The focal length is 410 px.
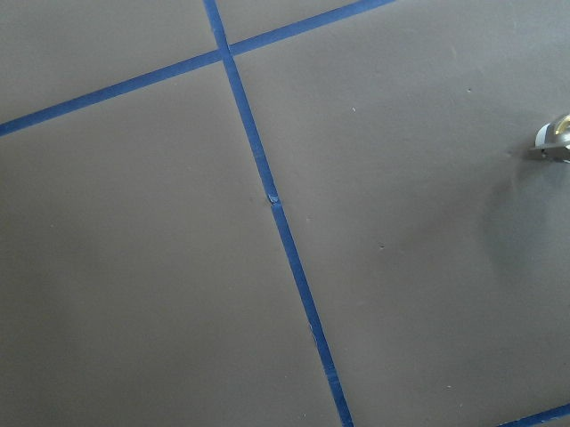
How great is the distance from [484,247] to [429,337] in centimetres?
9.4

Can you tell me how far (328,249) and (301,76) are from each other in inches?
6.00

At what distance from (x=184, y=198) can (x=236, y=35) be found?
5.86 inches

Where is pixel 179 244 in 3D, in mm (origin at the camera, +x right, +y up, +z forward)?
(-94, -25, 369)

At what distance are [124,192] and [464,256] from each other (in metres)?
0.306

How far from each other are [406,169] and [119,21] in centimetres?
28.0

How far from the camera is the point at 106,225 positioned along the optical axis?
0.369 m

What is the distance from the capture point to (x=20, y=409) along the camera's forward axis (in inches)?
14.97

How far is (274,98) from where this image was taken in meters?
0.360

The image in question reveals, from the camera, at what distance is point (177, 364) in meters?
0.376

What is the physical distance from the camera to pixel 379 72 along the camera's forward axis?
0.357 meters

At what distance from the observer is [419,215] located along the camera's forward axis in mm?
364

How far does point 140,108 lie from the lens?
362 mm

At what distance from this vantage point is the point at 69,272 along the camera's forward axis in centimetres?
37.2

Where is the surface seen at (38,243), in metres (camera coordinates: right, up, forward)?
(-0.221, -0.025, 0.371)

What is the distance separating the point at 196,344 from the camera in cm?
37.4

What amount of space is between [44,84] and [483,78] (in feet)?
1.253

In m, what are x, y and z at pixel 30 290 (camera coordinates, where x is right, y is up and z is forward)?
(-0.230, -0.068, 0.374)
